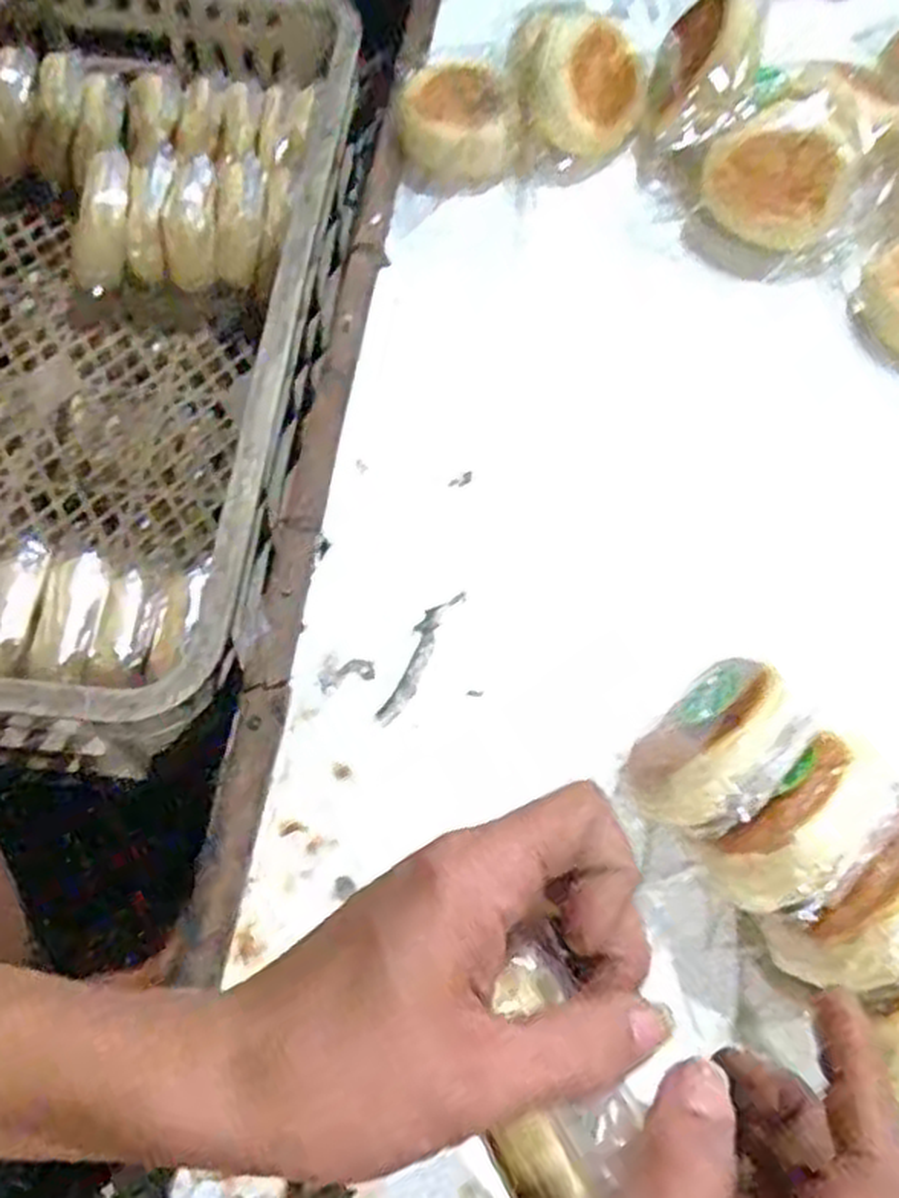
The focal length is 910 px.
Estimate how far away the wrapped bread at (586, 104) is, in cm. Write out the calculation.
Edges: (572, 4), (572, 182)
True span ≈ 12.0 cm
Span in the image = 182 − 4 = 178 px
Distance = focal length × true span / span in the image = 910 × 12.0 / 178 = 61.3 cm
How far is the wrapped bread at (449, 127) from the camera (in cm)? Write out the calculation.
Edges: (449, 59), (449, 195)
True span ≈ 9.1 cm
Span in the image = 195 − 59 = 136 px
Distance = focal length × true span / span in the image = 910 × 9.1 / 136 = 60.9 cm
